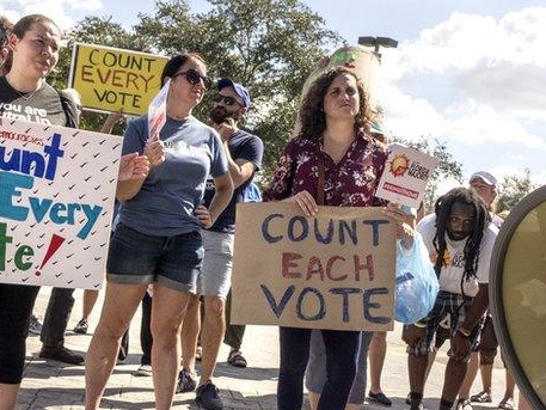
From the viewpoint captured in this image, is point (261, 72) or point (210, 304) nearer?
point (210, 304)

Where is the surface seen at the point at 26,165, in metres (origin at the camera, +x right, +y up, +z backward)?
(-1.09, 0.18, -3.56)

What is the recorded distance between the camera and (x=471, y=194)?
6051mm

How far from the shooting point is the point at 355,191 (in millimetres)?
4018

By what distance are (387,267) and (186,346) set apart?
6.57ft

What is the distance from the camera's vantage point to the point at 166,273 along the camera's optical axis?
3.89 metres

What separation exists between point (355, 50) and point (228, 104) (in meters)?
2.03

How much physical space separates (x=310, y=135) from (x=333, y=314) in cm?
90

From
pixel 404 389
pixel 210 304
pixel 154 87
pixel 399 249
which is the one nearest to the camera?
pixel 399 249

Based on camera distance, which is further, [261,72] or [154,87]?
[261,72]

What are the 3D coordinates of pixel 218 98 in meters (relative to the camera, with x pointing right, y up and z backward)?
(-0.35, 0.68, -5.21)

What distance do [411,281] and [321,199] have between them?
95 centimetres

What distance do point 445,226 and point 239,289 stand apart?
2.58 meters

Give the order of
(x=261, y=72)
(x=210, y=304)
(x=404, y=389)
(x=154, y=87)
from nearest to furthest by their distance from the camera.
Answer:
(x=210, y=304) < (x=404, y=389) < (x=154, y=87) < (x=261, y=72)

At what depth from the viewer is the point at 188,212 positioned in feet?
13.0

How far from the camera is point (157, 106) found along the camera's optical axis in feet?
11.9

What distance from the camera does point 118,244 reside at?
153 inches

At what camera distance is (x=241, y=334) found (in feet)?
23.9

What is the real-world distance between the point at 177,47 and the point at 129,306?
32691mm

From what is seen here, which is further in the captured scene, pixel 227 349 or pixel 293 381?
pixel 227 349

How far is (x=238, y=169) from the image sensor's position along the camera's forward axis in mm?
4800

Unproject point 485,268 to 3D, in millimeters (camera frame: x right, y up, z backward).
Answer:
(1488, -446, -5987)

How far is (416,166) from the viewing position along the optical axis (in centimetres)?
392
